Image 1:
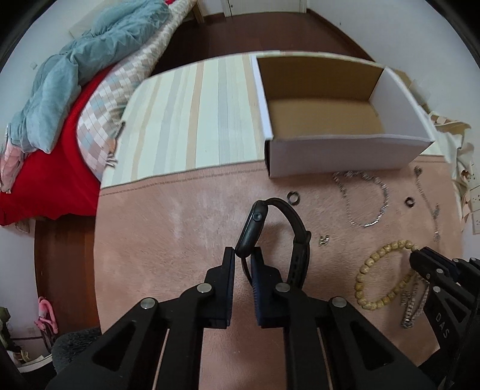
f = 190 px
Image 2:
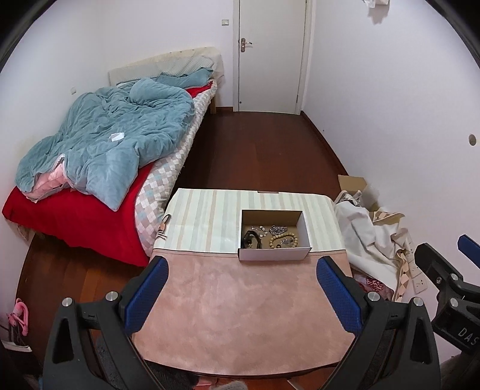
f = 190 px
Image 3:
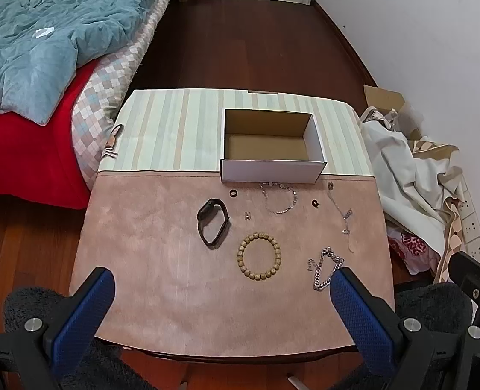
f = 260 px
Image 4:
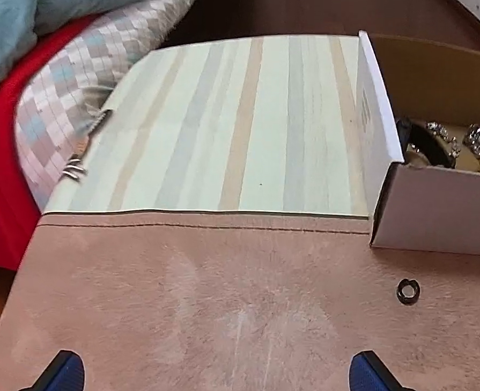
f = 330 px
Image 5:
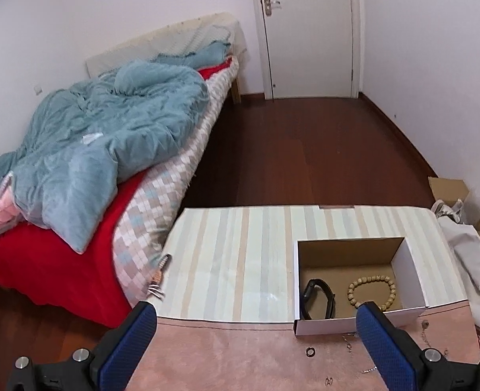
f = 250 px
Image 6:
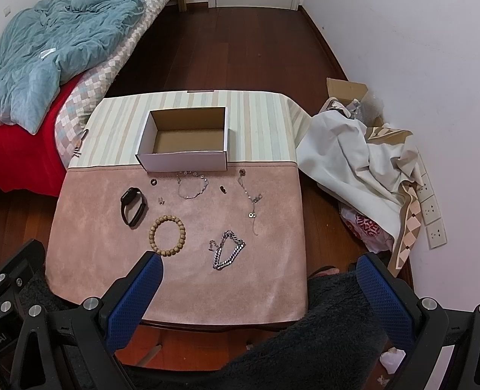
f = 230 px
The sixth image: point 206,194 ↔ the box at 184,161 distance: 3.1 inches
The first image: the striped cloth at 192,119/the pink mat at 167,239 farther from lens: The striped cloth
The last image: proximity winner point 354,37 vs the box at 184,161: The box at 184,161
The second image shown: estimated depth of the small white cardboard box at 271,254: 17.4 inches
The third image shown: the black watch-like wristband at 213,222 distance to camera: 17.5 inches
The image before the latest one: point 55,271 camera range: 18.9 inches
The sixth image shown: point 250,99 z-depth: 22.9 inches
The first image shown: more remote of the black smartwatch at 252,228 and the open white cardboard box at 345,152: The open white cardboard box
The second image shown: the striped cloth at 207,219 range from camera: 22.2 inches
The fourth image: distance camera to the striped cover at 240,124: 10.2 inches
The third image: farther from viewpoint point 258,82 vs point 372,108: Point 258,82
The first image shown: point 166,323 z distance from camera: 2.5 inches
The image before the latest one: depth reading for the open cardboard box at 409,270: 11.1 inches
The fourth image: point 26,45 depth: 13.4 inches
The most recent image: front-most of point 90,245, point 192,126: Point 90,245
